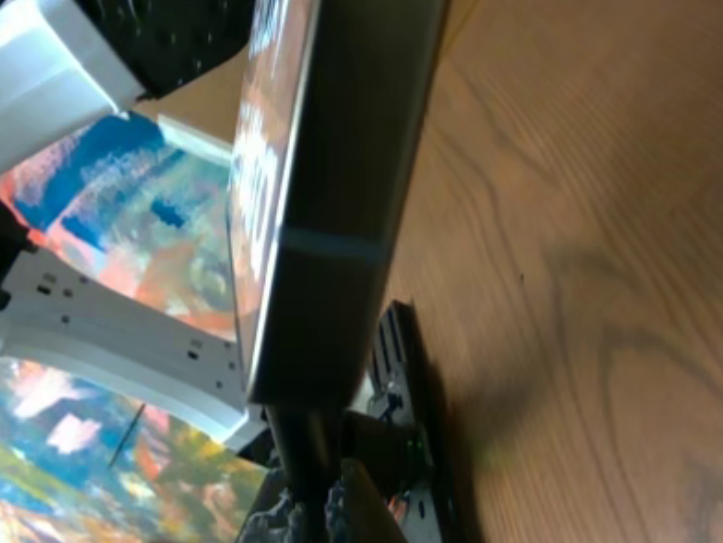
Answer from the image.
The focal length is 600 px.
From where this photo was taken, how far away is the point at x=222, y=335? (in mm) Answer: approx. 1143 mm
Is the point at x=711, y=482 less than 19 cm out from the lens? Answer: no
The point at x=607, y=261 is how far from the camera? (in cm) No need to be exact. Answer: approx. 43 cm
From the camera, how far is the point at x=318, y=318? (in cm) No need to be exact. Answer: approx. 6 cm
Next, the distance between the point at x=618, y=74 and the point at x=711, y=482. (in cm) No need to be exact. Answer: approx. 32 cm
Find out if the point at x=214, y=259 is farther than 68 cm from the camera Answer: yes
